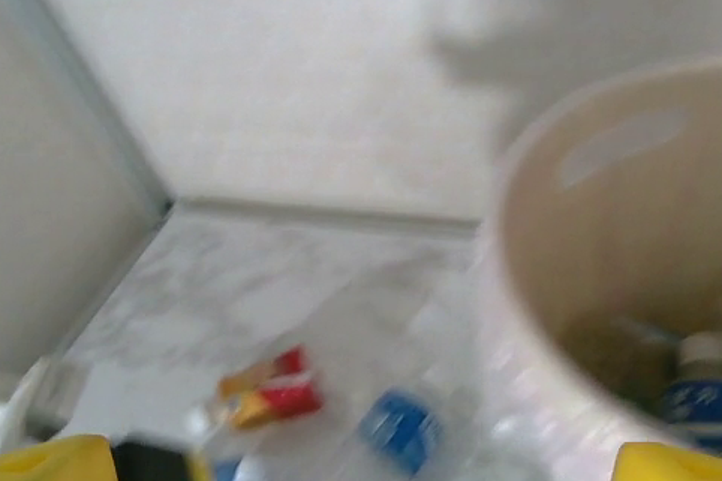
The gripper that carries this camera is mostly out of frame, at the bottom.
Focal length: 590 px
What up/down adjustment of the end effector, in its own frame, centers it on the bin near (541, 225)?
6.3 cm down.
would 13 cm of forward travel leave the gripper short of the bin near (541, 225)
Yes.
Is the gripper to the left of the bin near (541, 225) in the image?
Yes.
